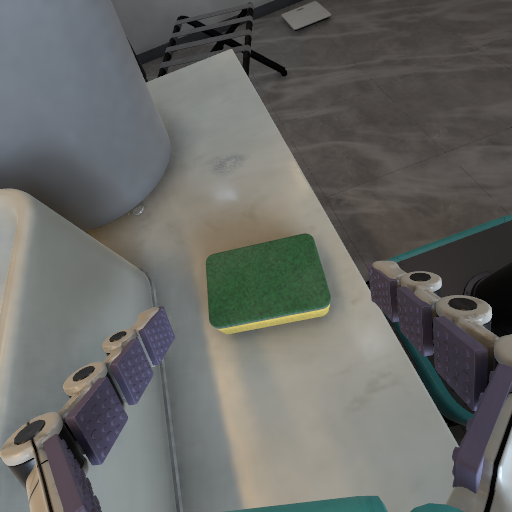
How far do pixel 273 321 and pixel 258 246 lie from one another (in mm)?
63

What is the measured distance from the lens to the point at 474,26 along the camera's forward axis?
158.6cm

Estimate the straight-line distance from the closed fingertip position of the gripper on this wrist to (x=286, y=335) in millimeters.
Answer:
80

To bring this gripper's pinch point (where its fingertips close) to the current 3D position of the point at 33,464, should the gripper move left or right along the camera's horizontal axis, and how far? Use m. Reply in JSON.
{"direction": "left", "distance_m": 0.070}

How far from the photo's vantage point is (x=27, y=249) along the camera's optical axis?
0.446 feet

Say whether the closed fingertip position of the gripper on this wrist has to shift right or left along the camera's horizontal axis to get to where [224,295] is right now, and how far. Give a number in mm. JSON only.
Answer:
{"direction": "left", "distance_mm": 31}

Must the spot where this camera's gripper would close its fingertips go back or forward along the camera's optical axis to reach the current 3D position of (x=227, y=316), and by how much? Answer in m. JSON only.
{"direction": "forward", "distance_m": 0.051}

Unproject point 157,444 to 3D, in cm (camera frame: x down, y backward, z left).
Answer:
(13.0, -17.9, 6.8)

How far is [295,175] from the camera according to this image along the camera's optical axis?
0.948 ft

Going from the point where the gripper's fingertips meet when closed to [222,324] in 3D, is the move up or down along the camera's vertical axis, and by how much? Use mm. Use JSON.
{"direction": "down", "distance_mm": 25}

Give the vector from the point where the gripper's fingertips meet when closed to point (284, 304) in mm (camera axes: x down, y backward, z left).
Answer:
(10, -47, -16)

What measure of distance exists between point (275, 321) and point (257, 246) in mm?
64

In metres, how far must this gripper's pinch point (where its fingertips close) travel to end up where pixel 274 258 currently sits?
0.070

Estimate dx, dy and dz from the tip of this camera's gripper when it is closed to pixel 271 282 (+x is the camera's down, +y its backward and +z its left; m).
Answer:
(-0.006, -0.056, -0.007)

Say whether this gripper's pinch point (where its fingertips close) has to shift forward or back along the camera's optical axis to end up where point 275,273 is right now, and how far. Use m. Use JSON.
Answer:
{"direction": "forward", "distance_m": 0.059}

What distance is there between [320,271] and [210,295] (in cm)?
8.9

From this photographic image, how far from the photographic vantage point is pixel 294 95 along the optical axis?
5.308ft

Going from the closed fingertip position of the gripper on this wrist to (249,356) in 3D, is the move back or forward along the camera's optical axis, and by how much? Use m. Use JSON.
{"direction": "forward", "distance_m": 0.066}

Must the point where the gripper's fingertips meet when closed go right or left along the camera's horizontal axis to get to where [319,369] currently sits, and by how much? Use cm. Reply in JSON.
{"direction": "right", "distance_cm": 4.3}

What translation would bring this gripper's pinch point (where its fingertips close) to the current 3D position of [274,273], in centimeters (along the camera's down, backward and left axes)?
(-1.3, -5.9, -0.9)
